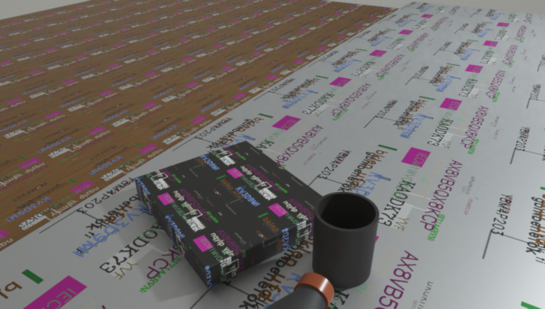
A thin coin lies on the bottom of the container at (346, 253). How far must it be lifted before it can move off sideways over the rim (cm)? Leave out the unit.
6.3
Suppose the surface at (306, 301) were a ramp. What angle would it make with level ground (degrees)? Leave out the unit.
26
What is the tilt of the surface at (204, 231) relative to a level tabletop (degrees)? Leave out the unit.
0
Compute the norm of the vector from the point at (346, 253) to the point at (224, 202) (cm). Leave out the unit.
14.7
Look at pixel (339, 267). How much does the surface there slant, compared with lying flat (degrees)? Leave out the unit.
89
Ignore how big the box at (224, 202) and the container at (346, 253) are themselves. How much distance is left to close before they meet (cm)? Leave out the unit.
2.0
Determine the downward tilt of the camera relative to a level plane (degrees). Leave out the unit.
31
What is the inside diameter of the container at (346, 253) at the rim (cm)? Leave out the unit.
5.0
